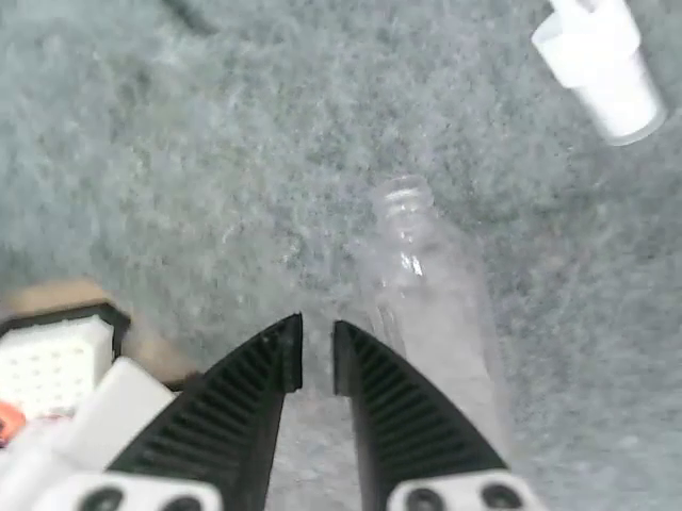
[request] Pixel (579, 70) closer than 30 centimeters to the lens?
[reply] Yes
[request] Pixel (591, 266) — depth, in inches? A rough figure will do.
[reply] Close to 7 inches.
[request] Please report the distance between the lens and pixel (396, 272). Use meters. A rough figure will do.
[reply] The depth is 0.19 meters.
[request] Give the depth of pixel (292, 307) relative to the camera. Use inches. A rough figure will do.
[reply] It's about 8 inches away.
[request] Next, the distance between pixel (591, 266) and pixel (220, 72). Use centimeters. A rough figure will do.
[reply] Close to 15 centimeters.
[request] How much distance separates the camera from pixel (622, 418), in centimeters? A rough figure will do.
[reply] 22 centimeters or so.
